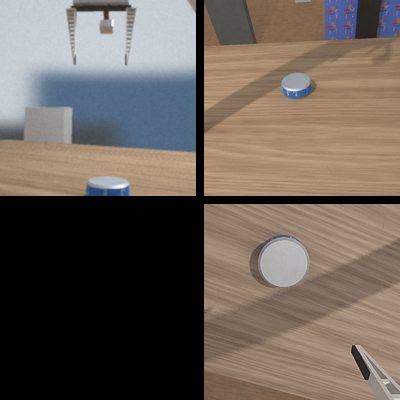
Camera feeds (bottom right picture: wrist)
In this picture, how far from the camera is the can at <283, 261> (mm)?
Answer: About 333 mm.
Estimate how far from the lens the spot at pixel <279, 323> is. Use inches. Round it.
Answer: I'd say 17 in.
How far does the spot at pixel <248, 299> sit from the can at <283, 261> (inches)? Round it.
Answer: Just about 4 in.
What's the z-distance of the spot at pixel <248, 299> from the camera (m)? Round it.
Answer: I'd estimate 0.39 m.
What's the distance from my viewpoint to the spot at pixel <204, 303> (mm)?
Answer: That's 385 mm.
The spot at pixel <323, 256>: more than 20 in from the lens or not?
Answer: no
